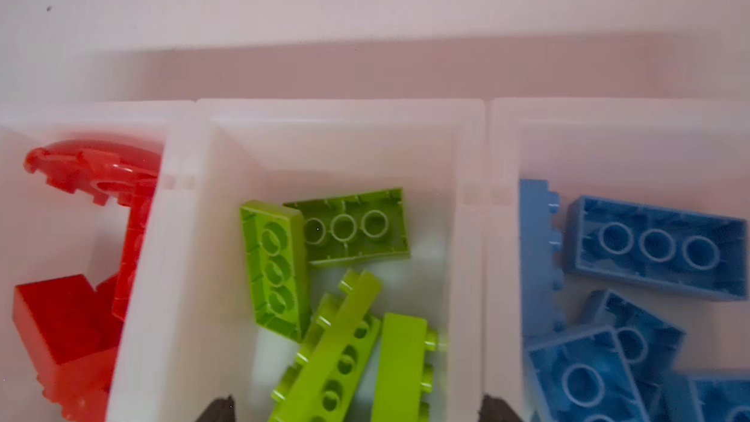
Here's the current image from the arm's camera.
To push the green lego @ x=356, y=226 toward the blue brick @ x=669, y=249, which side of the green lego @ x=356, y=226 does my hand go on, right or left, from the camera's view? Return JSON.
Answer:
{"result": "left"}
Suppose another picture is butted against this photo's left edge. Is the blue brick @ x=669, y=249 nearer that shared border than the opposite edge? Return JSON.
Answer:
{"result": "no"}
